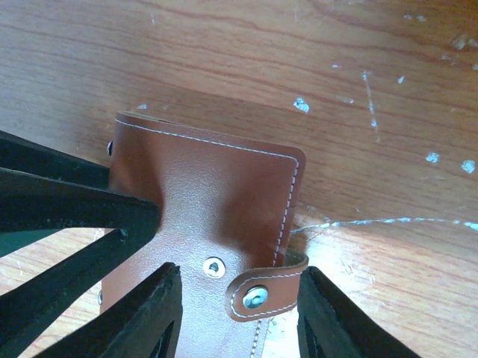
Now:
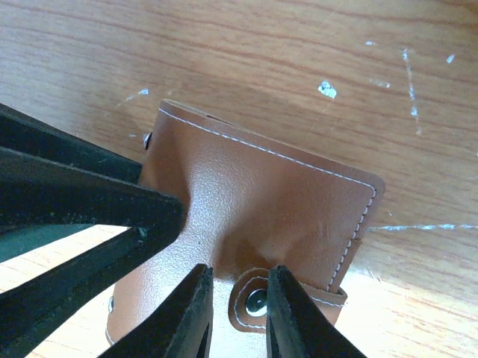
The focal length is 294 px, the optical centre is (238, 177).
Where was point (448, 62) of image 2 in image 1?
[399, 82]
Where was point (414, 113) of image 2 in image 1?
[374, 124]
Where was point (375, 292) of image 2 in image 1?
[347, 278]
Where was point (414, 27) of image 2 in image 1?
[371, 54]
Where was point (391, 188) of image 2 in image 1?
[357, 188]
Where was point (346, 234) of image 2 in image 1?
moved
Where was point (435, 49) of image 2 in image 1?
[389, 71]
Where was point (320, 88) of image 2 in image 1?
[295, 103]
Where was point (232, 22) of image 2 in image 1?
[219, 47]
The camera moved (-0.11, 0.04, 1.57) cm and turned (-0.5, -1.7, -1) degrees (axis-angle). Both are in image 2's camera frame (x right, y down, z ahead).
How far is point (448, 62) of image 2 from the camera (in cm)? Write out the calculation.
Match in image 1: (399, 82)
Lens distortion: small
With the camera's turn undone = (399, 82) rotated by (0.5, 1.7, 1) degrees = (413, 80)
Parallax in x = 413 - 448 = -35 px
Pixels from centre = 413 - 238 = 175 px
Depth = (focal length × move right - pixels from centre × move ahead) / parallax = (294 × (-0.11) - 175 × 1.57) / (-35) = (-32.34 - 274.75) / (-35) = -307.09 / (-35) = 8.8 cm
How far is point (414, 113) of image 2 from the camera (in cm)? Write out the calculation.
Match in image 1: (374, 124)
Lens distortion: small
With the camera's turn undone = (374, 124) rotated by (0.5, 1.7, 1) degrees = (386, 123)
Parallax in x = 386 - 414 = -28 px
Pixels from centre = 386 - 238 = 148 px
Depth = (focal length × move right - pixels from centre × move ahead) / parallax = (294 × (-0.11) - 148 × 1.57) / (-28) = (-32.34 - 232.36) / (-28) = -264.7 / (-28) = 9.5 cm
